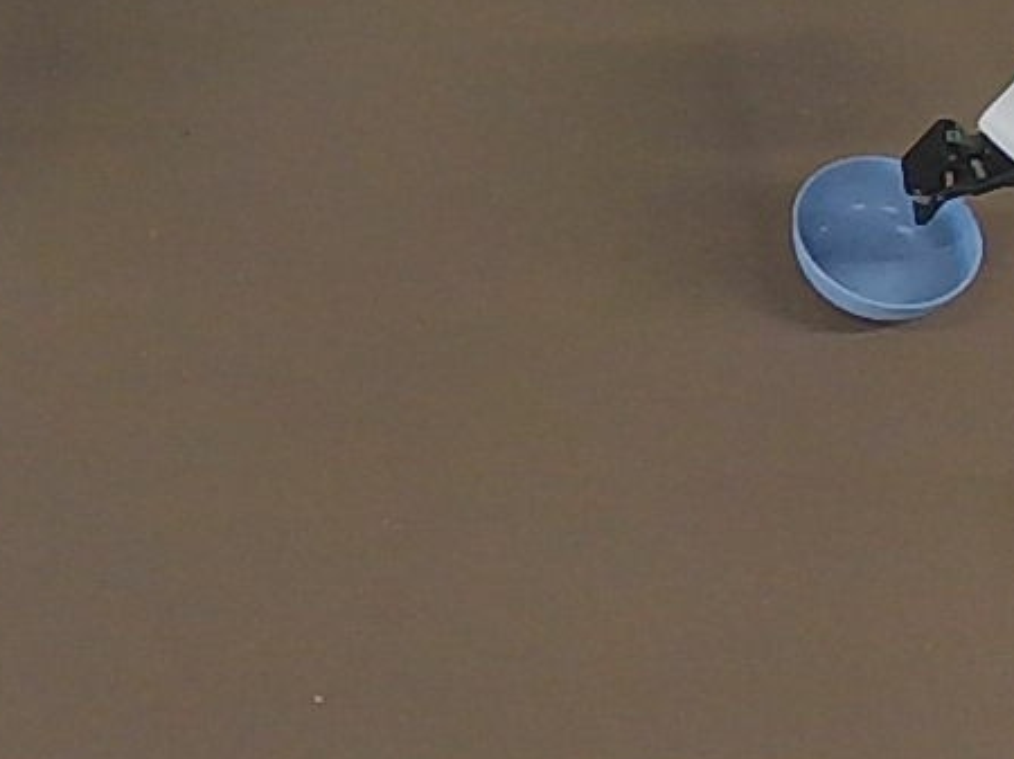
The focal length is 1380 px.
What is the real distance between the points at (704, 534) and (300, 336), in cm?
31.6
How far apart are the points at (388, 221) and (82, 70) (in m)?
0.299
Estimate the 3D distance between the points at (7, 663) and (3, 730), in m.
0.042
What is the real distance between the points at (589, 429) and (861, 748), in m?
0.264
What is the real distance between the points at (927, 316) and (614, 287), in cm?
22.9
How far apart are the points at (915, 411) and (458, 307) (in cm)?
33.5
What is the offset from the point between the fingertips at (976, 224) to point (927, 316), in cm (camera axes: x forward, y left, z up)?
2.2, 2.7, -6.8
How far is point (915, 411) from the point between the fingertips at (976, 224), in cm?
14.3
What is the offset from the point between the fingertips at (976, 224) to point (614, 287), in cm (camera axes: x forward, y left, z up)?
4.9, 25.4, -4.8
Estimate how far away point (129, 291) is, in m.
1.040
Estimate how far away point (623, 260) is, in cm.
106.6
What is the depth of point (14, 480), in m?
0.948
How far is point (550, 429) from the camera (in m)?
0.979
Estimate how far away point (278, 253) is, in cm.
106.2
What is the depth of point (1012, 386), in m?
1.002
